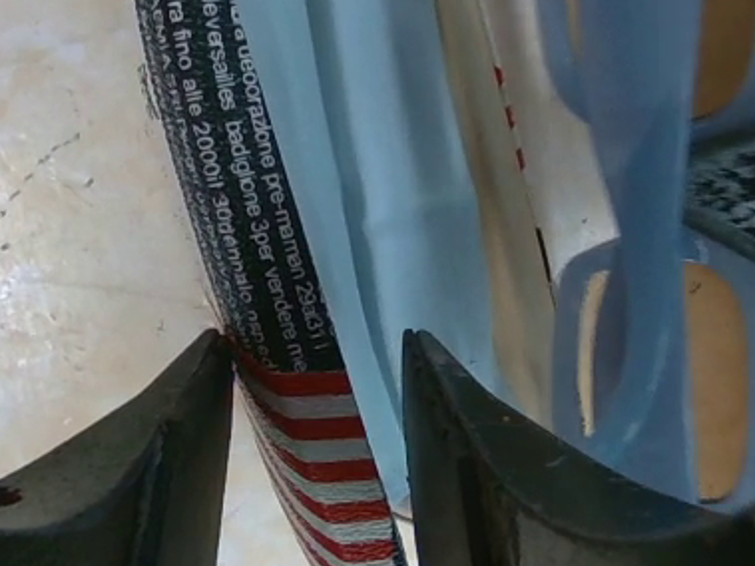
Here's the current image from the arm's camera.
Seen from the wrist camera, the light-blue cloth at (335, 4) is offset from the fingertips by 0.3 centimetres right.
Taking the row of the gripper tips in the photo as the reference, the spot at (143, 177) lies above it.
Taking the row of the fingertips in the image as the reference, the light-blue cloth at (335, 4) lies above it.
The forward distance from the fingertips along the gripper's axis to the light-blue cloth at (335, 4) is 7.4 centimetres.
